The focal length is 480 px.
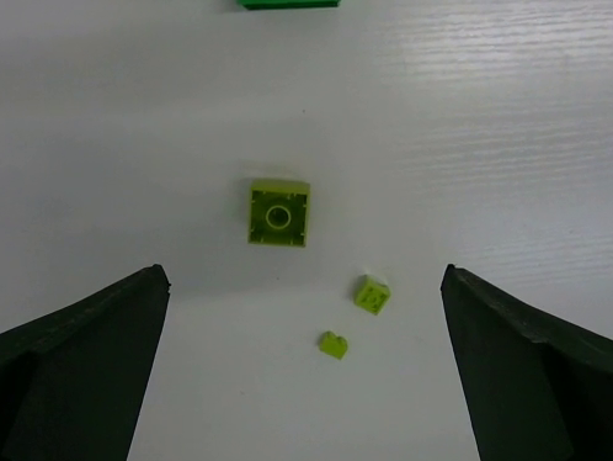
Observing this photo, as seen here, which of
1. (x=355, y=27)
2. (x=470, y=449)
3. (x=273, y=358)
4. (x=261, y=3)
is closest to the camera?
(x=261, y=3)

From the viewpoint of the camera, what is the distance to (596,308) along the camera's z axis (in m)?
0.293

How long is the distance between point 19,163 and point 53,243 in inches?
1.94

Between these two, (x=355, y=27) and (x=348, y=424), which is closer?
(x=355, y=27)

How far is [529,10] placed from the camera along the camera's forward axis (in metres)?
0.238

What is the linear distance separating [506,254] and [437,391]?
10.3cm

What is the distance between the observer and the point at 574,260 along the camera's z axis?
0.283m

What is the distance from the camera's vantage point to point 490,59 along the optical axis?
9.70 inches

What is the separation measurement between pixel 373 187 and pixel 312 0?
4.12 inches

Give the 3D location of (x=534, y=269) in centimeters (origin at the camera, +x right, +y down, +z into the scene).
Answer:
(13.8, 2.3, 28.6)

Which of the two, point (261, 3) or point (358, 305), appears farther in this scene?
point (358, 305)

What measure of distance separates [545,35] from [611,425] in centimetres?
23.5

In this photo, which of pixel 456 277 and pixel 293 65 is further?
pixel 293 65

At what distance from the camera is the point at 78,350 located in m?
0.099

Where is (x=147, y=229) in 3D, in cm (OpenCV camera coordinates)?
(-9.3, 0.0, 28.4)

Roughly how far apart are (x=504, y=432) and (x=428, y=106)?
19.1 cm

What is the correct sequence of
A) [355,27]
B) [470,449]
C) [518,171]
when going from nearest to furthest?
[355,27]
[518,171]
[470,449]

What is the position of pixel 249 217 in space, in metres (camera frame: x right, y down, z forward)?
(-0.030, -0.007, 0.256)

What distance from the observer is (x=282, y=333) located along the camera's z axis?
12.01 inches

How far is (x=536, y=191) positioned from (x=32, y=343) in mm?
259

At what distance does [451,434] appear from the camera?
0.328 meters

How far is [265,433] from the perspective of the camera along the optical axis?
1.089 ft

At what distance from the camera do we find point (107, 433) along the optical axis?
112 mm
